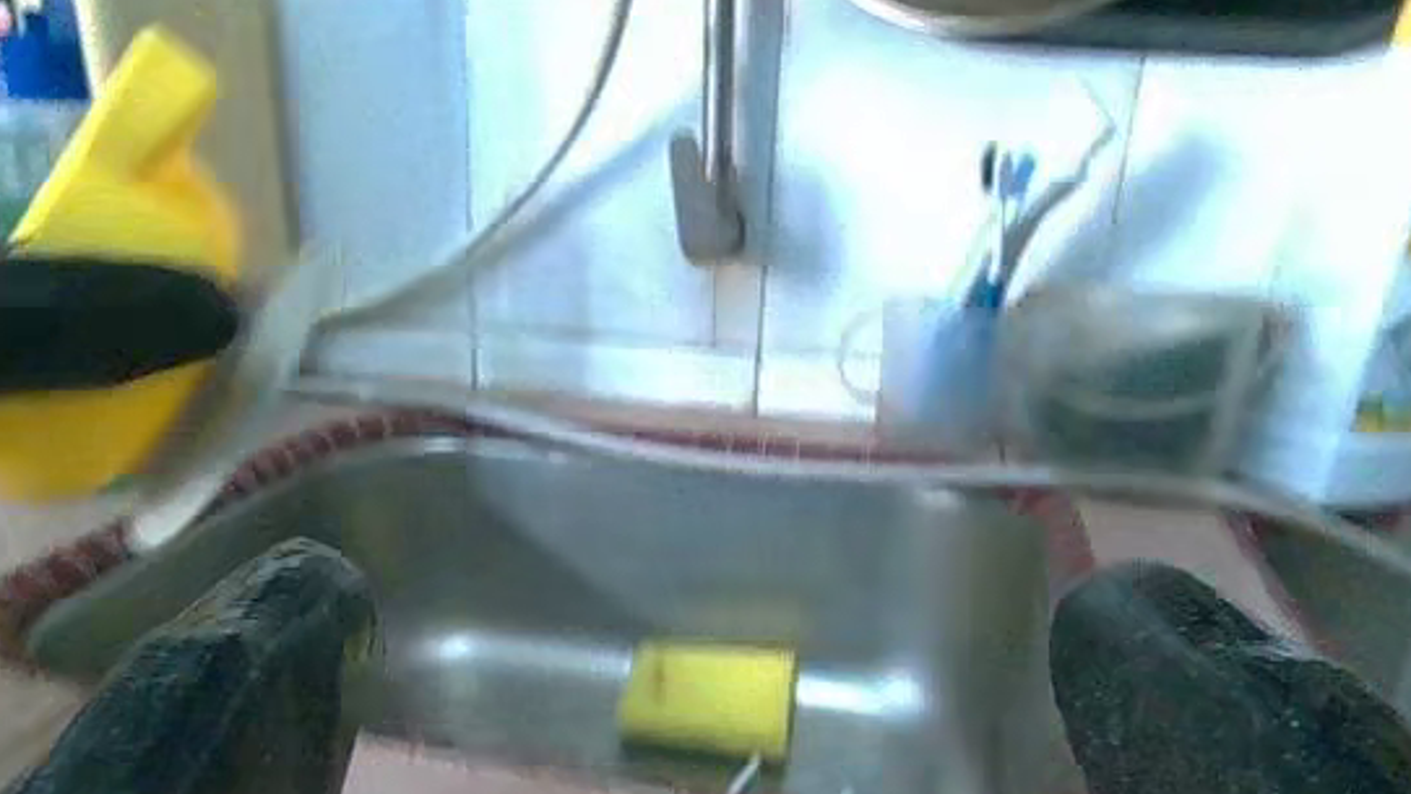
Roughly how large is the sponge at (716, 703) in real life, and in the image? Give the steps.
Actual span ≈ 9.7 cm
Edge pixels: (622, 694), (793, 711)
Span in the image = √((793 − 622)² + (711 − 694)²) = 172 px
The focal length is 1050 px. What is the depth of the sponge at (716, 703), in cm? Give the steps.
Depth = focal length × actual span / span in the image = 1050 × 9.7 / 172 = 59.2 cm
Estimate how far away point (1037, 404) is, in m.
0.52
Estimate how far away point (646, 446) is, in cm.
60.1
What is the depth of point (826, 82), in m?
0.58
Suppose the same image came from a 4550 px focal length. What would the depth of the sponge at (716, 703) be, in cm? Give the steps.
Depth = focal length × actual span / span in the image = 4550 × 9.7 / 172 = 256.6 cm
